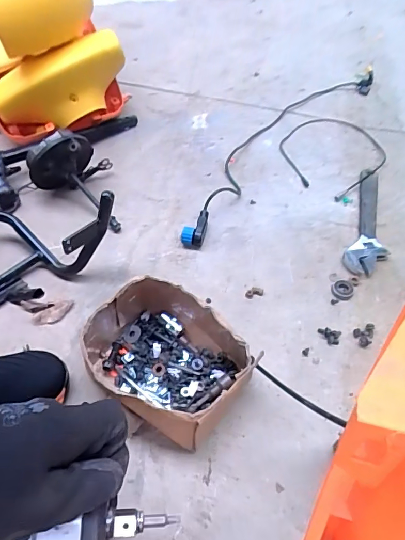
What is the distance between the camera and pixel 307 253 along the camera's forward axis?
0.72 metres

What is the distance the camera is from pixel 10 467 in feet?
0.65

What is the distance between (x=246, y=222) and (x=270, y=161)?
0.21 metres

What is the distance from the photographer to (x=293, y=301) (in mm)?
656

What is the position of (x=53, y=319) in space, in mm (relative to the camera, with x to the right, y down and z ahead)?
(-226, 75, 622)

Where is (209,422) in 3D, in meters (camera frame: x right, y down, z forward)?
(0.009, 0.197, 0.528)

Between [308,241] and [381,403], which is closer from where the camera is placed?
[381,403]

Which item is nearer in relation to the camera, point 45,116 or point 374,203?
point 374,203

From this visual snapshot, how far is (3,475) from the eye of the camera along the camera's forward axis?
0.641 feet

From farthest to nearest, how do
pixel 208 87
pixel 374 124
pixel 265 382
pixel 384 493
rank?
pixel 208 87, pixel 374 124, pixel 265 382, pixel 384 493

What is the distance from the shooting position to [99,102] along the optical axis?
0.85 meters

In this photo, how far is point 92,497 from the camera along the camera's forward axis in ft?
0.75

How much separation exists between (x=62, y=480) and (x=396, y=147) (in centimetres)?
98.3

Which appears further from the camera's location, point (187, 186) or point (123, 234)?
point (187, 186)

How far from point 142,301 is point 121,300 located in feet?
0.19

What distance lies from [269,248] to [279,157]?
0.28 meters

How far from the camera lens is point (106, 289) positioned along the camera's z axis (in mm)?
659

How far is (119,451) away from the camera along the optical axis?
0.27 metres

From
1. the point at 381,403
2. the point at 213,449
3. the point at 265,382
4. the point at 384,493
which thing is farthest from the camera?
the point at 265,382

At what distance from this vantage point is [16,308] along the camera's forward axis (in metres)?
0.63

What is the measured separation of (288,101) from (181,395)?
832mm

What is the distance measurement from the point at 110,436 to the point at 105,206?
1.309ft

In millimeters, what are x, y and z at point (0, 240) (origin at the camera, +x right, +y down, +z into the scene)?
(-360, -52, 729)
